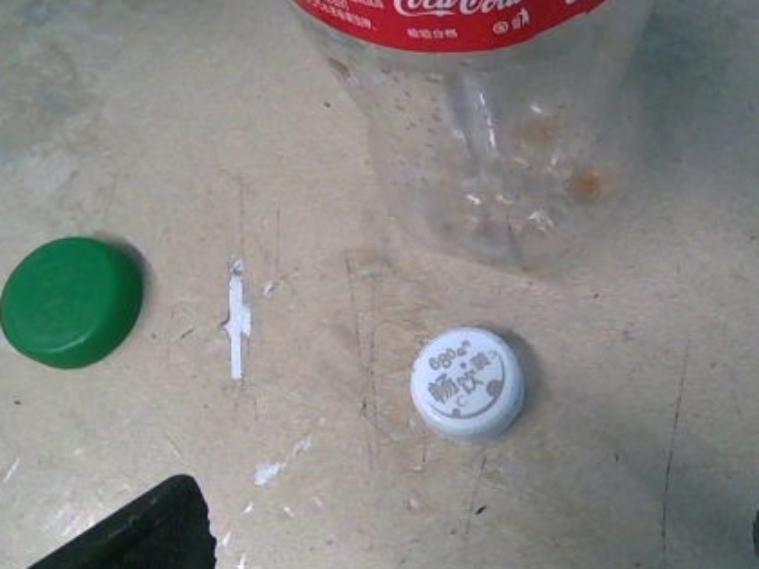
> If you stuck a marker halfway between the white round plastic cap seen at <468, 380> and the dark green round plastic cap seen at <69, 304>, which side of the marker would the white round plastic cap seen at <468, 380> be on, left or right?
Right.
> Turn this picture upside down. Is the white round plastic cap seen at <468, 380> then on the right or left of the dark green round plastic cap seen at <69, 304>?
Left.
